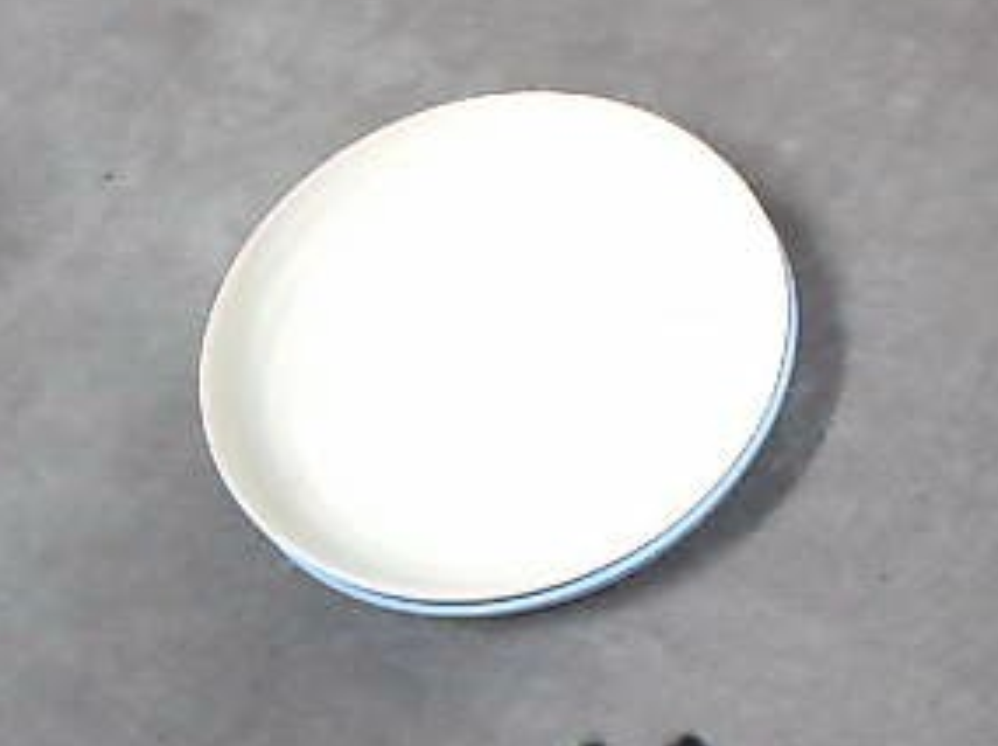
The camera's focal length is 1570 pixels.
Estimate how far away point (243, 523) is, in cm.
55.2
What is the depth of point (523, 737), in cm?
48.2
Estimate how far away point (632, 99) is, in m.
0.619
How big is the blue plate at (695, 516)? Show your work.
Actual size ≈ 20.4 cm
Edge pixels: (289, 563), (708, 144)
Apparent size = √((708 - 289)² + (563 - 144)²) = 593 px
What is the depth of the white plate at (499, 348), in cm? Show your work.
Actual size ≈ 20.3 cm
Edge pixels: (230, 489), (769, 220)
Apparent size = √((769 - 230)² + (489 - 220)²) = 602 px
Distance = focal length × actual size / apparent size = 1570 × 20.3 / 602 = 52.9 cm
